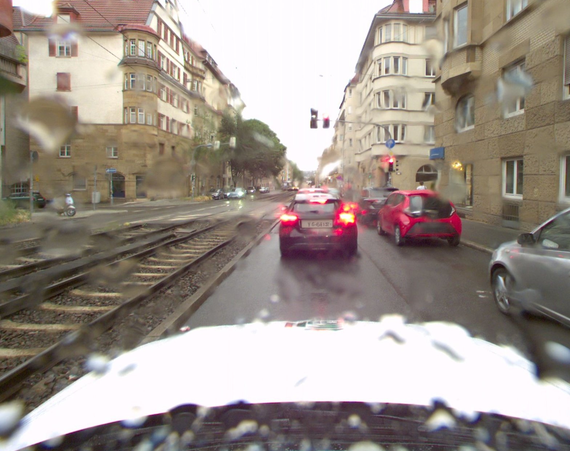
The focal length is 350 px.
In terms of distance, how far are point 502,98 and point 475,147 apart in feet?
8.20

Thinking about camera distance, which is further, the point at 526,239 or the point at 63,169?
the point at 63,169

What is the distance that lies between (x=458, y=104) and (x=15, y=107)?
42.6 metres

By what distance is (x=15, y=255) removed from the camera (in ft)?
28.6

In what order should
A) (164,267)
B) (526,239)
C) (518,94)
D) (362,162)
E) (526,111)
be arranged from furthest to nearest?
(362,162), (518,94), (526,111), (164,267), (526,239)

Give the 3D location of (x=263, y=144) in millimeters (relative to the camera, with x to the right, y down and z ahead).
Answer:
(-3496, -13826, 59561)

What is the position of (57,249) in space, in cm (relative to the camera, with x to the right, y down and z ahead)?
(-594, 58, 986)

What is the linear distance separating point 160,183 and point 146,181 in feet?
11.4

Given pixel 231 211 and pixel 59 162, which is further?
pixel 59 162

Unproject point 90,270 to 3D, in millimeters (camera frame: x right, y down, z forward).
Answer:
(-3784, 837, 7351)

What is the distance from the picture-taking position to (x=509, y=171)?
1192 centimetres

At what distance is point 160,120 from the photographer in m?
37.8

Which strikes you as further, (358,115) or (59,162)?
(358,115)

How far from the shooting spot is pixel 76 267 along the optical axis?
711cm

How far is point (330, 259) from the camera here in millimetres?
7661

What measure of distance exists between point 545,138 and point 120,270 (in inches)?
450

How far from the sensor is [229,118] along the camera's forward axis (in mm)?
55394

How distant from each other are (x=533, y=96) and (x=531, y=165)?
6.81 ft

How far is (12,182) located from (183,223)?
33101 mm

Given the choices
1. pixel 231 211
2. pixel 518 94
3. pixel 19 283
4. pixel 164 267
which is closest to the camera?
pixel 19 283

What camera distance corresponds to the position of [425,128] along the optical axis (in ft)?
108

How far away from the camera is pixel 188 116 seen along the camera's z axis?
152ft

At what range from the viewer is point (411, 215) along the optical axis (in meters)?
8.83
